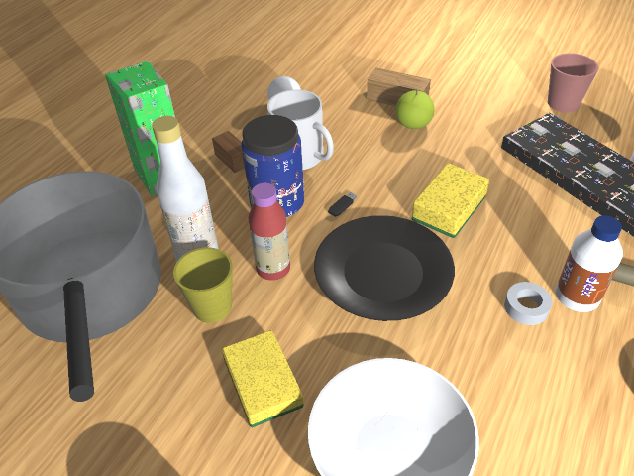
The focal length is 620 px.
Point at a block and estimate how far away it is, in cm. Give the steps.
Position in the image: (393, 85)
Endpoints: (394, 105), (401, 73)
Span in the image = √((401 - 394)² + (105 - 73)²) = 33 px
Actual span ≈ 5.7 cm
Depth = focal length × actual span / span in the image = 620 × 5.7 / 33 = 107.1 cm
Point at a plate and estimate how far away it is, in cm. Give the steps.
Position in the image: (383, 268)
Endpoints: (314, 268), (454, 268)
Span in the image = 454 - 314 = 140 px
Actual span ≈ 18.6 cm
Depth = focal length × actual span / span in the image = 620 × 18.6 / 140 = 82.4 cm
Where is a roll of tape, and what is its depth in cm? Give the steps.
Position in the image: (526, 312)
Endpoints: (506, 296), (549, 310)
Span in the image = √((549 - 506)² + (310 - 296)²) = 45 px
Actual span ≈ 5.4 cm
Depth = focal length × actual span / span in the image = 620 × 5.4 / 45 = 74.4 cm
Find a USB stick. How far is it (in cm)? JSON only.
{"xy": [342, 204], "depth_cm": 93.4}
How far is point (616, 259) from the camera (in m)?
0.731
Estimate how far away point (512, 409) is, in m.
0.705
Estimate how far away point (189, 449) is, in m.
0.683
